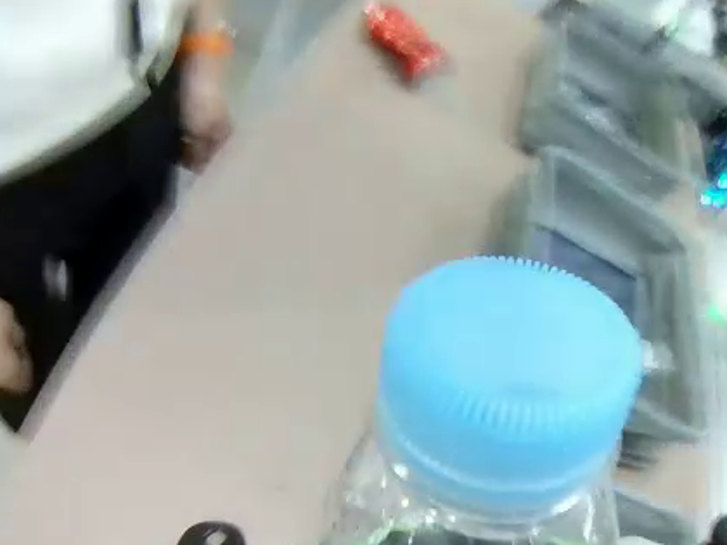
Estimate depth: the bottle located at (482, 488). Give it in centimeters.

About 7.9 centimetres.

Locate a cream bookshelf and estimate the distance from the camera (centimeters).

Not in the image.

